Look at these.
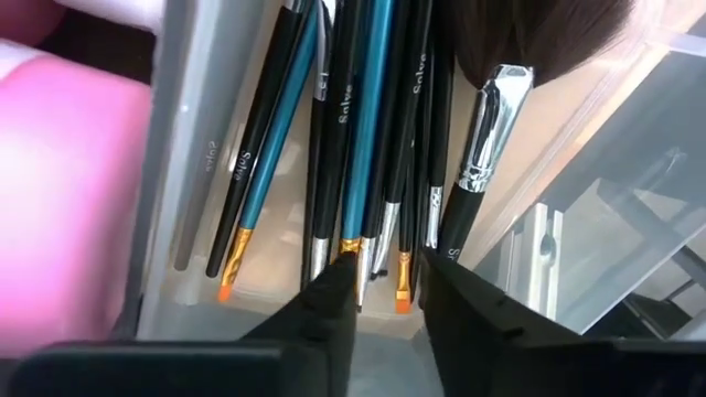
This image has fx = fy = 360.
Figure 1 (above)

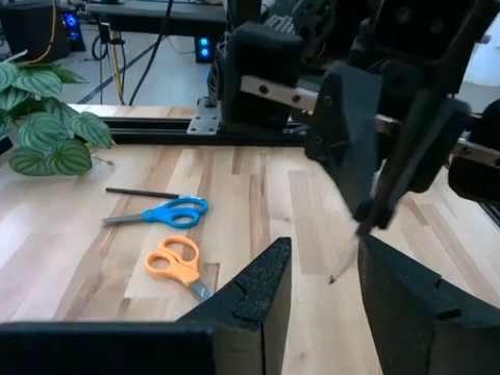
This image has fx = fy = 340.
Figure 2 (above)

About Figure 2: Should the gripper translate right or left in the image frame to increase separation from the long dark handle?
right
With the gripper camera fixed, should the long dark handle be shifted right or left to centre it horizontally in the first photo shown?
left
